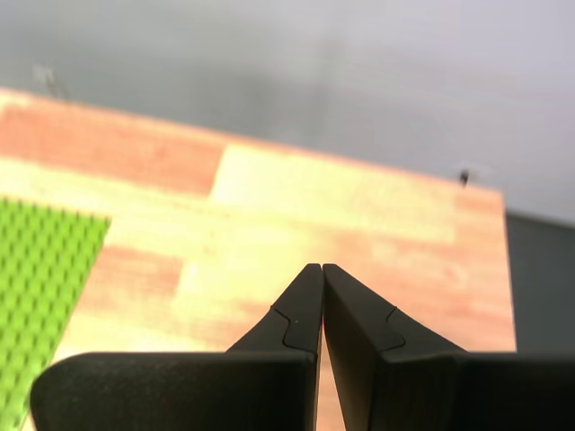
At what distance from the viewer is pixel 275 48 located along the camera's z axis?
933 millimetres

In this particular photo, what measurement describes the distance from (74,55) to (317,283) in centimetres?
126.8

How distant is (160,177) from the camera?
42.2 cm

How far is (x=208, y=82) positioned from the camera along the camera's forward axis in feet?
3.514

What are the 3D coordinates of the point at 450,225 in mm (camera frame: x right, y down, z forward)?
(193, 13, 434)

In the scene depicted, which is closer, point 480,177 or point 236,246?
point 236,246

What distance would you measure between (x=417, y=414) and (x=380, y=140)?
46.68 inches

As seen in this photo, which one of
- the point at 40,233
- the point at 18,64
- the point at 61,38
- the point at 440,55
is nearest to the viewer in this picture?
the point at 40,233

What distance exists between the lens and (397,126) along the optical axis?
1099 millimetres

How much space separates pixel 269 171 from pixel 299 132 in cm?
79.6

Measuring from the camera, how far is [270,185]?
43.2cm

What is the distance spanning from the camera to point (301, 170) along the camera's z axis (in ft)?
1.460

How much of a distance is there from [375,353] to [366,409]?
14mm

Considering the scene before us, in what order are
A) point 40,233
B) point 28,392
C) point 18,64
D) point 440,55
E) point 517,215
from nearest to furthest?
1. point 28,392
2. point 40,233
3. point 440,55
4. point 18,64
5. point 517,215

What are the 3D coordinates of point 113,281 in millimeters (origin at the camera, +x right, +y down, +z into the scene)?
(-186, 69, 365)

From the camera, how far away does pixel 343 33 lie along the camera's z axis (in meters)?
0.864

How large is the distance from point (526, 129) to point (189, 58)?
3.246 feet

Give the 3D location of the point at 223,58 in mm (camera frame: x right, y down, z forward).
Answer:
(-196, -438, 987)

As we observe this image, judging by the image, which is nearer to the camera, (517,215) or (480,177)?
(480,177)

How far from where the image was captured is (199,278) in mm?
375

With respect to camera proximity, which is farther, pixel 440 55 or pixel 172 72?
pixel 172 72

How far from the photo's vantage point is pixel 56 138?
1.409 ft

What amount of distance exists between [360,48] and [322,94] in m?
0.188
